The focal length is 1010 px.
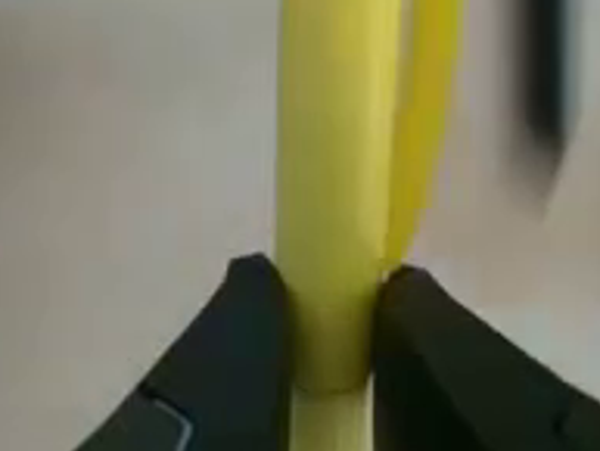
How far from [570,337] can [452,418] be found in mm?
188

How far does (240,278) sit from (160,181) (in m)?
0.10

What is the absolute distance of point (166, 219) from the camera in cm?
20.2

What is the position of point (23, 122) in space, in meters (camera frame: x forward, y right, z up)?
(0.184, -0.052, 0.019)

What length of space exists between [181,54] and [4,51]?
0.03 metres

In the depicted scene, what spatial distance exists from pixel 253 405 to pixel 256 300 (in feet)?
0.07

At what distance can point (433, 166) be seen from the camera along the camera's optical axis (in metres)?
0.23

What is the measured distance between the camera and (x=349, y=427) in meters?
0.10

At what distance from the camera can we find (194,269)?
0.21 metres

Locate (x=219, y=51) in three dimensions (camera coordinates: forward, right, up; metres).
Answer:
(0.197, -0.016, 0.035)

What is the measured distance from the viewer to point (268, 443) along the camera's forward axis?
7.0 cm

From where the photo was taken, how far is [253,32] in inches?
7.85

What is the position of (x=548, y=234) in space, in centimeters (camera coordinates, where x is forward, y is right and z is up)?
(24.5, 5.9, -0.2)

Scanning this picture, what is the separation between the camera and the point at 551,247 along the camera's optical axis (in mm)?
247

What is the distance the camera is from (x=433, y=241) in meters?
0.23

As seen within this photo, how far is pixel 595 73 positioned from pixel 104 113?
0.12m

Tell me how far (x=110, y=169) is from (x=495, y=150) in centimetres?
9.0

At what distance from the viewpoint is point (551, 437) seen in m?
0.07
